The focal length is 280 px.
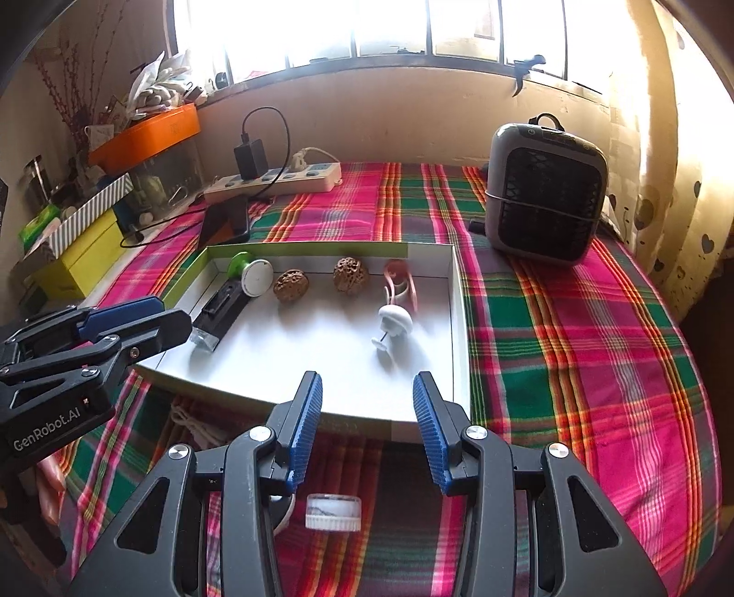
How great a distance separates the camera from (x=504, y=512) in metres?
0.046

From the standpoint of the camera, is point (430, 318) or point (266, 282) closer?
point (430, 318)

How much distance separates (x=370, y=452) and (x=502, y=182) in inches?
9.25

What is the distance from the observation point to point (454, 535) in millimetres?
106

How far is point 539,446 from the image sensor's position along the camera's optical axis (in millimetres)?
132

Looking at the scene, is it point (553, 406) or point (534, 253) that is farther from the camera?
point (534, 253)

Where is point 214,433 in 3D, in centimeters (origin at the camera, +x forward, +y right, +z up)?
(14.6, -9.4, -7.8)

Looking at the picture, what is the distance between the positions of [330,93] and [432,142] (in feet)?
0.728

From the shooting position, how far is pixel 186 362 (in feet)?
0.647

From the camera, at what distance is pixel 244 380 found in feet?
0.605

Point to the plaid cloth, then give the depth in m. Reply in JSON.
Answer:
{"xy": [574, 349], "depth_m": 0.174}

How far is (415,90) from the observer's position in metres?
0.402

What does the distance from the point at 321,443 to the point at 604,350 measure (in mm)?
228

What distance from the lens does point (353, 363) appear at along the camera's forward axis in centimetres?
18.9

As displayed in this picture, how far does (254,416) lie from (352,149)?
20.55 inches

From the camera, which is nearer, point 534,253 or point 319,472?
point 319,472

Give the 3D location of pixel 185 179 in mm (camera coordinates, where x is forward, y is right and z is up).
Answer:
(494, -406, 290)

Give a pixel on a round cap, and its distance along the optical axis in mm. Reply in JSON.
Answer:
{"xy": [334, 511], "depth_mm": 104}

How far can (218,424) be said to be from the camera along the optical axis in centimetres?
16.1
